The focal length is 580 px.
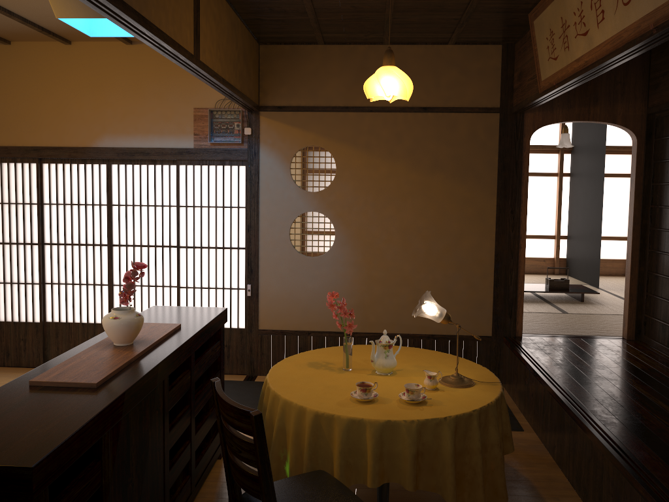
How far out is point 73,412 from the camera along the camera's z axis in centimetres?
197

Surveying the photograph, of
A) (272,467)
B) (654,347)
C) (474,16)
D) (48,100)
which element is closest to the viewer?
(272,467)

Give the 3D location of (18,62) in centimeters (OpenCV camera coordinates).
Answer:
(-291, -158, 534)

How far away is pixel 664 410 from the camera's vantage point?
3.51m

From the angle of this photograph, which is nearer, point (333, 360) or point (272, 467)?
point (272, 467)

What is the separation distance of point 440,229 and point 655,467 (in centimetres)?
277

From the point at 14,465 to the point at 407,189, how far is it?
13.4 ft

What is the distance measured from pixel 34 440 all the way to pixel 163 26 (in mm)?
1954

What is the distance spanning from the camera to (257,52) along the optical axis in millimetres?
5121

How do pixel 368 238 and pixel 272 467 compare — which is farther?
pixel 368 238

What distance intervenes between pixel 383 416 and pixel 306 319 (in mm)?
2709

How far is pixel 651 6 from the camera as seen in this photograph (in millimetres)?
2533

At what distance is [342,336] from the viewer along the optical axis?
5.34 m

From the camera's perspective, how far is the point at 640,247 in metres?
5.12

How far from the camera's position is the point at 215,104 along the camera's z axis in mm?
5262

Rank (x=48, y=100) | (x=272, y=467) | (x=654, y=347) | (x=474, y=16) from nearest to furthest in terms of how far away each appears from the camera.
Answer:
(x=272, y=467), (x=474, y=16), (x=654, y=347), (x=48, y=100)

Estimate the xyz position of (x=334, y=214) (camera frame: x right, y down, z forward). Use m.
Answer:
(0.00, -0.18, 5.27)

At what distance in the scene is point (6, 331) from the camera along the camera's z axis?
556cm

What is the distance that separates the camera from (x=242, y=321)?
7154 mm

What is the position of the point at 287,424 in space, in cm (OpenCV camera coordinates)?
(-23, 95, 289)

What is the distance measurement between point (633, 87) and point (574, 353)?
2.36 meters

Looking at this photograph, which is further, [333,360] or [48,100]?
[48,100]

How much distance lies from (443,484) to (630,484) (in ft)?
2.87
